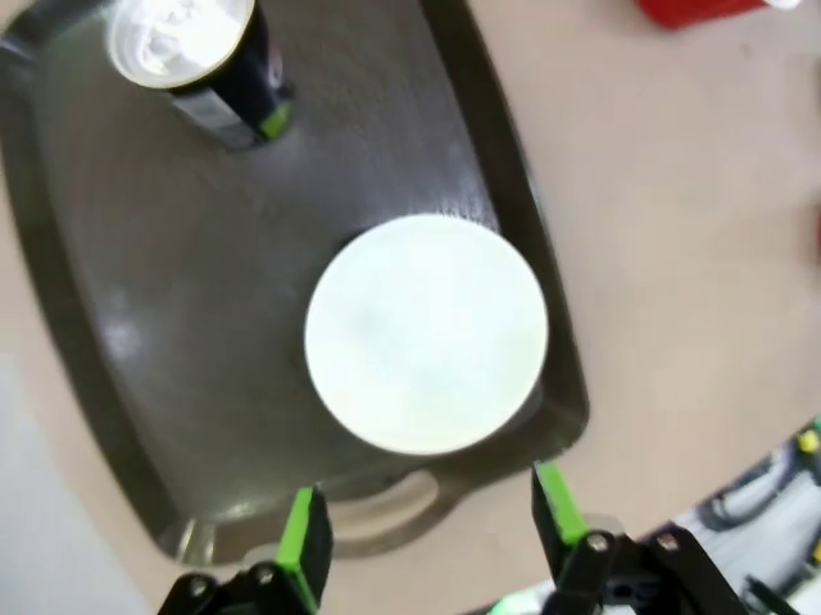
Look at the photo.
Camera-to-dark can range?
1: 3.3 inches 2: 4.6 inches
2
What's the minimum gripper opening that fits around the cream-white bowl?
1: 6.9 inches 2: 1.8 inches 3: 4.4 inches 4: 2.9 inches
3
